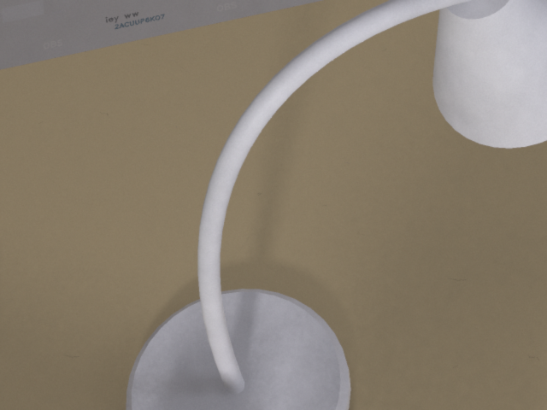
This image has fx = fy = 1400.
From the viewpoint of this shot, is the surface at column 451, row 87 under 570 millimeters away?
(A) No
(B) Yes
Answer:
(A) No
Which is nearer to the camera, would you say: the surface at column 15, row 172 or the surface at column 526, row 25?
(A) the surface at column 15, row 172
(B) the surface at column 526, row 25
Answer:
(B) the surface at column 526, row 25
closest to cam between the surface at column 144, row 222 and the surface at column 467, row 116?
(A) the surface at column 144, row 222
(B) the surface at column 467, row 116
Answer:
(B) the surface at column 467, row 116
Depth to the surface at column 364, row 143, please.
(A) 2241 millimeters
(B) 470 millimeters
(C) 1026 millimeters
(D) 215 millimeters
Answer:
(C) 1026 millimeters
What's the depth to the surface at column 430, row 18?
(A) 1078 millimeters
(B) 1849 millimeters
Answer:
(A) 1078 millimeters
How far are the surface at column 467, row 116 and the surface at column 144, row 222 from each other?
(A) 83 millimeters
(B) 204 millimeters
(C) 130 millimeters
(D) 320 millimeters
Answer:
(D) 320 millimeters
